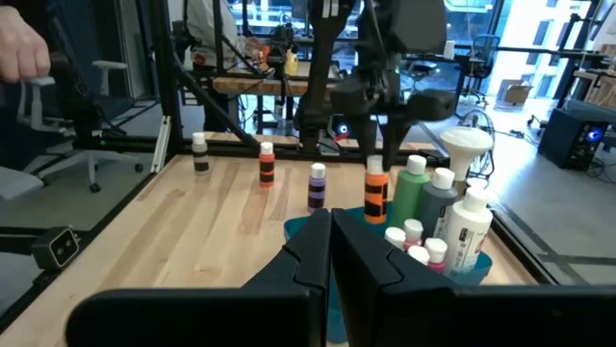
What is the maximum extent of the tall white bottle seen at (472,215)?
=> 11.6 centimetres
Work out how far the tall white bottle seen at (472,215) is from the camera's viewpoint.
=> 39.4 centimetres
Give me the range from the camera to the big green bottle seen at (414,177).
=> 48.0 centimetres
